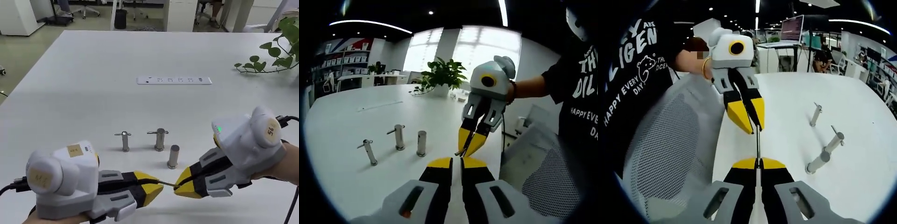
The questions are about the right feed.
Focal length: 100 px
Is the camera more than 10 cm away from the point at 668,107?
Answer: Yes
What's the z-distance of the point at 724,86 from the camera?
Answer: 14.4 cm
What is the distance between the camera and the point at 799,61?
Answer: 169.3 cm
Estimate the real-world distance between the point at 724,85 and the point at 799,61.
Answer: 211.2 cm
